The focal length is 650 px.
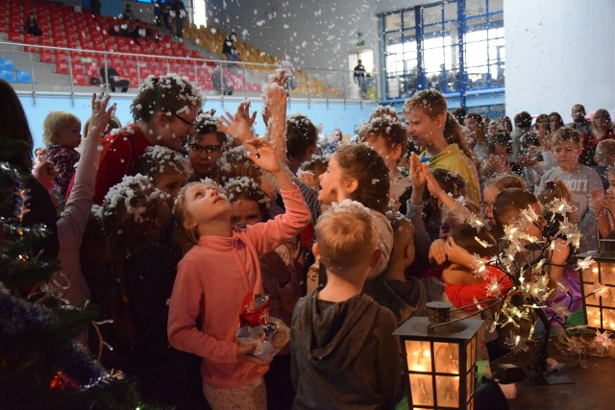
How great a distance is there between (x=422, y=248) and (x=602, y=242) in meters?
0.66

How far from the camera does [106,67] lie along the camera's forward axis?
1029 cm

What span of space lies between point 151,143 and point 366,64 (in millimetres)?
16698

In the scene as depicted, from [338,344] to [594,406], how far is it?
649 mm

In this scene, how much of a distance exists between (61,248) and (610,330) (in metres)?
1.72

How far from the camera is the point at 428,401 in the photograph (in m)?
1.48

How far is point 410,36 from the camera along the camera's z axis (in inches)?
720

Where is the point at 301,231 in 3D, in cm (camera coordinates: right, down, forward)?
(-2, 10, 243)

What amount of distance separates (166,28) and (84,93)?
21.1 ft

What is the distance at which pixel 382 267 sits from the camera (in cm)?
198

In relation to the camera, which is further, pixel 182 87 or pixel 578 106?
pixel 578 106

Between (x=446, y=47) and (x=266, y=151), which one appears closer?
(x=266, y=151)

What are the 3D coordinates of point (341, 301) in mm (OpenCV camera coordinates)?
(91, 258, 1715)

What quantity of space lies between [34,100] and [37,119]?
31 cm

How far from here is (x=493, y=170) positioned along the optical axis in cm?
511

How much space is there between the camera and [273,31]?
17969 mm

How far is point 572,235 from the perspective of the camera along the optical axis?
1.79 metres

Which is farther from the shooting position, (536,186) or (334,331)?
(536,186)

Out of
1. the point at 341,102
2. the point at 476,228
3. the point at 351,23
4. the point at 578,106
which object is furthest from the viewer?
the point at 351,23

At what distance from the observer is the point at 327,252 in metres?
1.77

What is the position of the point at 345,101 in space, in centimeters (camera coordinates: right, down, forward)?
(92, -250, 1555)

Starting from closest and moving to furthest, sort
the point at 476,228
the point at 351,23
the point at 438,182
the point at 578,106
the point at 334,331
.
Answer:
the point at 334,331 < the point at 476,228 < the point at 438,182 < the point at 578,106 < the point at 351,23

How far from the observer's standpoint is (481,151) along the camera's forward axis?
19.5 ft
